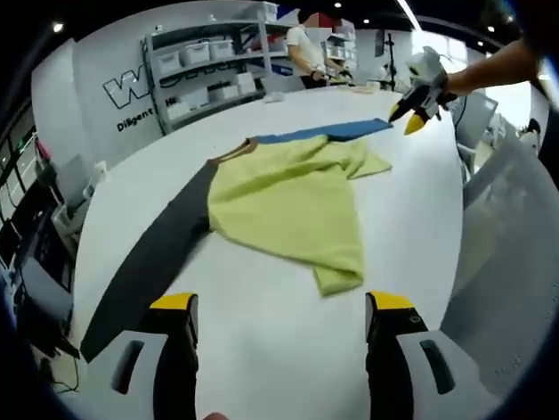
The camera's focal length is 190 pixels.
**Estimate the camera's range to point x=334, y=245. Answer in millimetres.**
About 201 millimetres from the camera.

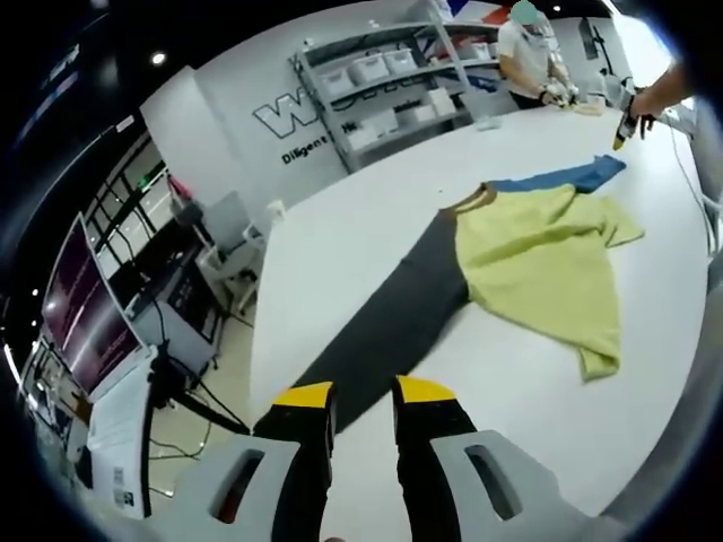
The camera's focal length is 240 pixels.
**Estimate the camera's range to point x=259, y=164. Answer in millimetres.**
About 2203 millimetres from the camera.

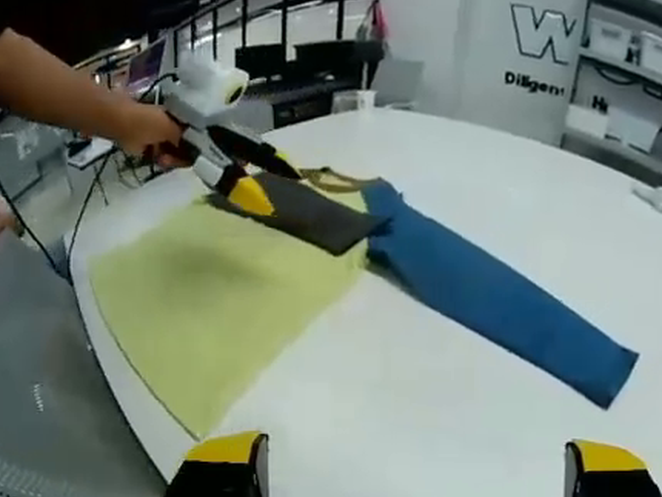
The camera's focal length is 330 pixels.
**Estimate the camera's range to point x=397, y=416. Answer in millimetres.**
About 207 millimetres from the camera.

